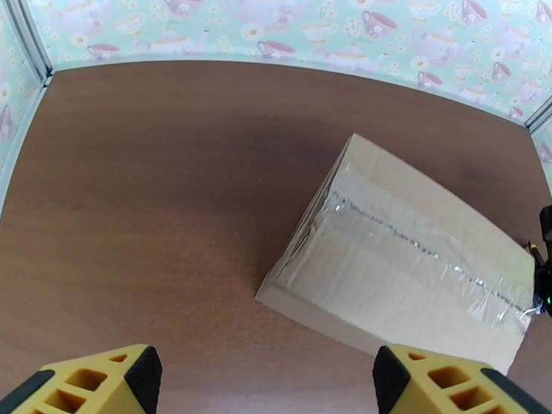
The approach-axis offset between the TCP and the box at pixel (389,259) is 98 mm.
In the photo, the box at pixel (389,259) is found to the right of the gripper.
